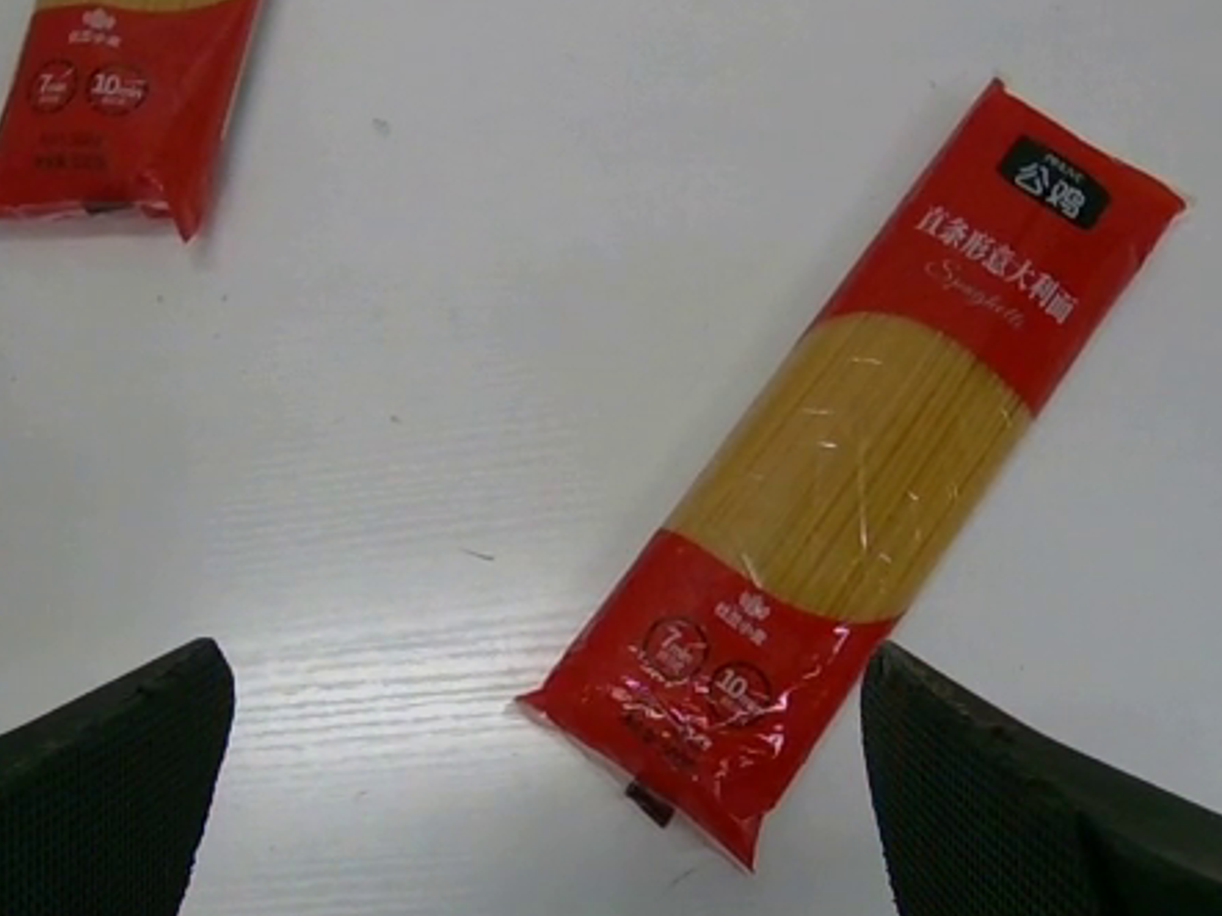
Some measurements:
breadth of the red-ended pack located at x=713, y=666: 3.2 inches.
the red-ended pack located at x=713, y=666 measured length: 11.0 inches.
